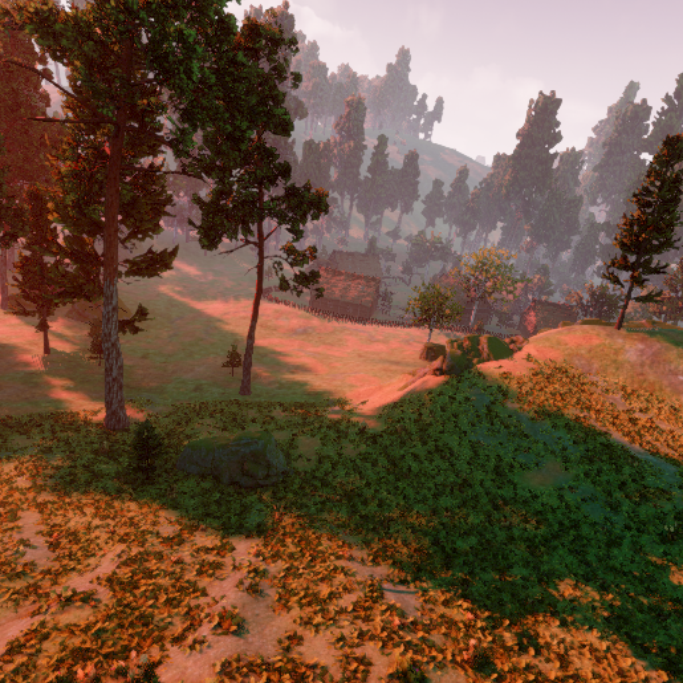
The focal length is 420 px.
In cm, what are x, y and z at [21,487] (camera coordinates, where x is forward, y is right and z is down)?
(2136, -1542, 707)

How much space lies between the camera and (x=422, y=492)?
920 inches

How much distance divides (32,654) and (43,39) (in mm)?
29623

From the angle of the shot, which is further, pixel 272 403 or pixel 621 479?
pixel 272 403

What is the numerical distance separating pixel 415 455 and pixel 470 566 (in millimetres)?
8870

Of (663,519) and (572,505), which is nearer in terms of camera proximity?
(663,519)

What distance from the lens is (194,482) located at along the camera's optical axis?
23919 mm

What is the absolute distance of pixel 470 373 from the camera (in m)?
32.7

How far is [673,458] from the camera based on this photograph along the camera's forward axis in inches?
948

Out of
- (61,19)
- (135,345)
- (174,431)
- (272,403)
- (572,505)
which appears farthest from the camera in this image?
(135,345)

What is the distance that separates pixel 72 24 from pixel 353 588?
32173 millimetres

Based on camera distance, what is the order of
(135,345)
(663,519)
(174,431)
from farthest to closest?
(135,345) > (174,431) > (663,519)

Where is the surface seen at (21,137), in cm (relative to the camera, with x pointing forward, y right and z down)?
(4930, -3618, -2320)

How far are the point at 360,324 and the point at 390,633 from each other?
2485 inches

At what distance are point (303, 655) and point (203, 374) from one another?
36820 mm

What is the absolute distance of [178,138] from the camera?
23.5m

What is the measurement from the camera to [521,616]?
15.1 m

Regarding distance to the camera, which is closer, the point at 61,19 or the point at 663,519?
the point at 663,519

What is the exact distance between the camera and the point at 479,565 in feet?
58.7

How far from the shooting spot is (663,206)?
33.7 metres

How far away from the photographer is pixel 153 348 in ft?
173

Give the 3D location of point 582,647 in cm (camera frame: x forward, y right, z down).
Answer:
(1370, 788, 998)

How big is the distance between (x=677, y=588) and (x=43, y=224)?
5172 cm
